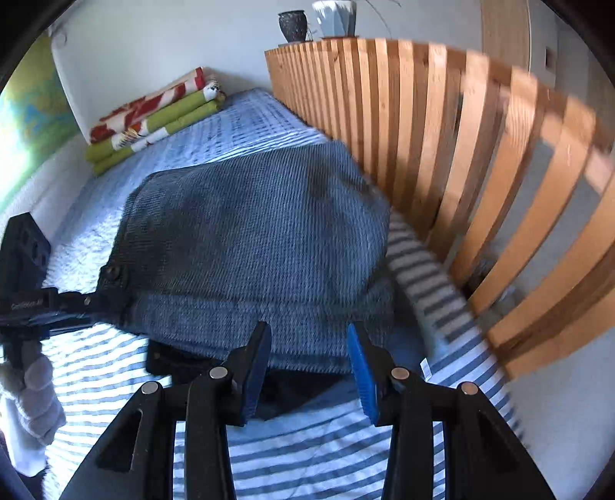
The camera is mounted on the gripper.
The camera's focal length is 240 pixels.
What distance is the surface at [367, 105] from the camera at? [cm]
32.4cm

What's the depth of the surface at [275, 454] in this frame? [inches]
7.4in

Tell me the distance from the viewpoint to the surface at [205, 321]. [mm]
157mm

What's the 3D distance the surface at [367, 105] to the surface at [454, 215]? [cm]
24.0cm

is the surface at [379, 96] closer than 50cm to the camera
yes

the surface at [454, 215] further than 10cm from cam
yes

